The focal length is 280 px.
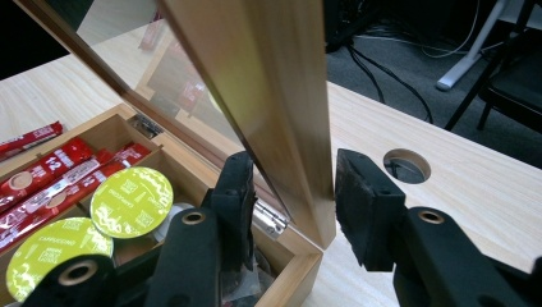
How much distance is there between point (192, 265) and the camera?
0.178 feet

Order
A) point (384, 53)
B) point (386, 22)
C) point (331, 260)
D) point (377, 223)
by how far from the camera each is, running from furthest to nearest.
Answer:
point (386, 22) > point (384, 53) > point (331, 260) > point (377, 223)

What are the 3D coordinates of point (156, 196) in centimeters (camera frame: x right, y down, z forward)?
(-8.1, 3.1, 19.6)

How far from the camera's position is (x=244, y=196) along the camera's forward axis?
77mm

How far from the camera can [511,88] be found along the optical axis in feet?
2.508

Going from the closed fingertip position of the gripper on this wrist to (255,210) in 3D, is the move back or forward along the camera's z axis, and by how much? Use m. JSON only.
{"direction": "forward", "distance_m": 0.073}

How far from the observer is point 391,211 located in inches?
2.81

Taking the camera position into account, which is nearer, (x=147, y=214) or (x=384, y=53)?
(x=147, y=214)

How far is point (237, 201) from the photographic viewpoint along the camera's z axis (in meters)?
0.073

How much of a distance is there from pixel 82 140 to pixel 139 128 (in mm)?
50

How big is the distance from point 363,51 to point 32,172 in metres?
1.818

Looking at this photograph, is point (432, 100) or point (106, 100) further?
point (432, 100)

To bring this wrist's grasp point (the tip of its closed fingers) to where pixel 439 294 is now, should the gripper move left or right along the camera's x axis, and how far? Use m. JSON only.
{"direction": "right", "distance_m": 0.022}

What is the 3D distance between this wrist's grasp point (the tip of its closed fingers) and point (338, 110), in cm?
27.7

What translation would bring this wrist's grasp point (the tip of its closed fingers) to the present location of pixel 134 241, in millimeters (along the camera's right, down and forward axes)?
(-99, 52, 72)

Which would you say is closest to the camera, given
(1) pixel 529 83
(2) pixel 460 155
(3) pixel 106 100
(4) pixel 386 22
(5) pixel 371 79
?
(2) pixel 460 155

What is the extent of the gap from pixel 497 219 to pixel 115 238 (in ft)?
1.065

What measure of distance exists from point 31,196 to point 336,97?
344mm

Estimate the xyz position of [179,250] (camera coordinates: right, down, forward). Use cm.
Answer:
(-1.9, 2.0, 5.8)

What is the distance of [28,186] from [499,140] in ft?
5.132

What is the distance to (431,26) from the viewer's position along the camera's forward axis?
149.9 cm

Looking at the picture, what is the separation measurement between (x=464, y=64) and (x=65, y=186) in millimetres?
1917

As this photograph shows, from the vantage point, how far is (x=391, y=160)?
317 millimetres

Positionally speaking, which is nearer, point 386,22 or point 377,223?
point 377,223

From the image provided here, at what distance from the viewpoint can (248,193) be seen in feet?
0.267

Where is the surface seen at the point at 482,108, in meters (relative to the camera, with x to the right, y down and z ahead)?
(1.044, -0.222, 1.358)

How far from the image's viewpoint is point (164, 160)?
22.8 cm
